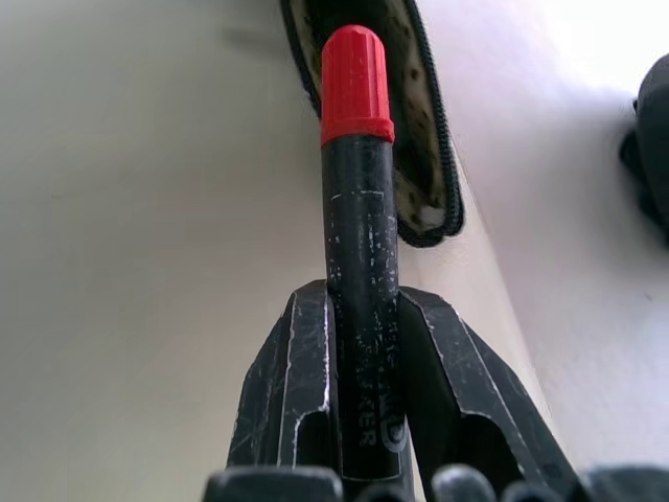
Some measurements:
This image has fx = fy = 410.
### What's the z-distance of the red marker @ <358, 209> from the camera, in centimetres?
about 8.9 centimetres

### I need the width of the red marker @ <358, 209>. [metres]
about 0.016 metres

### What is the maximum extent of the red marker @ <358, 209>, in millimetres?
about 99 millimetres

